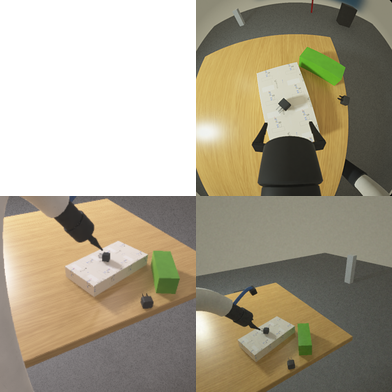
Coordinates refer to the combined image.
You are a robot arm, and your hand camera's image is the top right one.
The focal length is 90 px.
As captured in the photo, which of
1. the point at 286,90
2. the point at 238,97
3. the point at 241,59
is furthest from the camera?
the point at 241,59

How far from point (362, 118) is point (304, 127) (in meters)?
1.39

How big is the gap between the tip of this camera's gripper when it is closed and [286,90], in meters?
0.12

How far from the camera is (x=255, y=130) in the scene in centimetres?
27.0

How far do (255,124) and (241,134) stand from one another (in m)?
0.07

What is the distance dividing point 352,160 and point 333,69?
1.50 m

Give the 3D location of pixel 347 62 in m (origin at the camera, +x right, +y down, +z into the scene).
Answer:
(0.994, -0.651, 1.300)

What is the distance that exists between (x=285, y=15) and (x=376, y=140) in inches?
146.72

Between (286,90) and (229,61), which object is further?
(229,61)

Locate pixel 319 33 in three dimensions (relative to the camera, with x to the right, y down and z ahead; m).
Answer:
(0.569, -1.372, 1.472)

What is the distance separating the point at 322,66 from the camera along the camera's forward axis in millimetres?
259

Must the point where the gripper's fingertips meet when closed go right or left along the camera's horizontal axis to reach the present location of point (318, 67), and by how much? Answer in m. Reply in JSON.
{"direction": "right", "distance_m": 0.092}

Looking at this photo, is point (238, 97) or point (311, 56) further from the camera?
point (238, 97)

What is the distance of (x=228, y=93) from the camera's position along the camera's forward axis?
0.30 m

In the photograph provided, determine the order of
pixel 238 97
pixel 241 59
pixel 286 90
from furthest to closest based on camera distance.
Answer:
pixel 241 59
pixel 238 97
pixel 286 90

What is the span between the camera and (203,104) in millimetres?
290

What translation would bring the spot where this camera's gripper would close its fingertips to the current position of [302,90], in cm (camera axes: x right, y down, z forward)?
(3.5, -7.1, 10.1)

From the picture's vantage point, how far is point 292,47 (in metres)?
0.35

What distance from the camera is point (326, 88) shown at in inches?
11.96

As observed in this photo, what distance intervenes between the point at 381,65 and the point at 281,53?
8.596ft

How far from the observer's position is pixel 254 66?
1.078 ft

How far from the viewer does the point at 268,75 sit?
270 mm

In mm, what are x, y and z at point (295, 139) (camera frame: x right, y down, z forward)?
(2, 43, 85)

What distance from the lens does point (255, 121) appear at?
0.28m

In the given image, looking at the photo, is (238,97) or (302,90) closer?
(302,90)

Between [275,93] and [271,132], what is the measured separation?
0.12 meters
